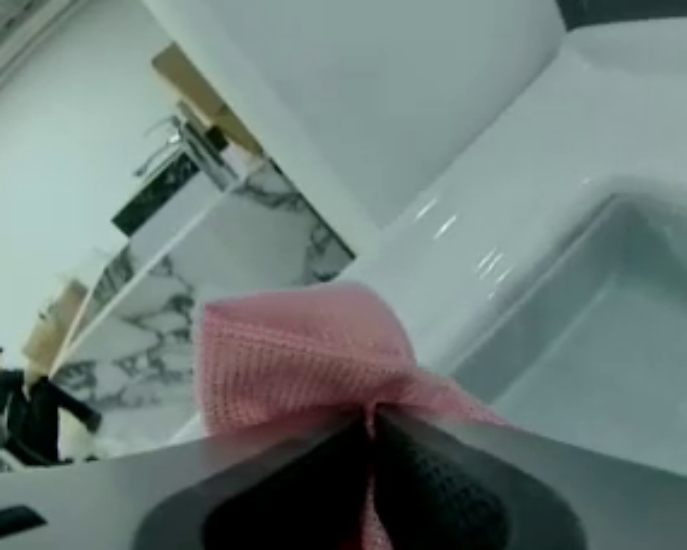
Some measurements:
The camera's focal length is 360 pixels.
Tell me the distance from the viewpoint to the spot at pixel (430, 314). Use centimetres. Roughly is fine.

16

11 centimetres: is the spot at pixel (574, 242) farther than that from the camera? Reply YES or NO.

YES.

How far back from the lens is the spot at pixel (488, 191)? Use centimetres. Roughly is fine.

18

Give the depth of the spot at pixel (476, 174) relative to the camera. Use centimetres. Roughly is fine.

19

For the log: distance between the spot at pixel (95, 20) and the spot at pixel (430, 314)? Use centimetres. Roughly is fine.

415

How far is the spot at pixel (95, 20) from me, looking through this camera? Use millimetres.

2586

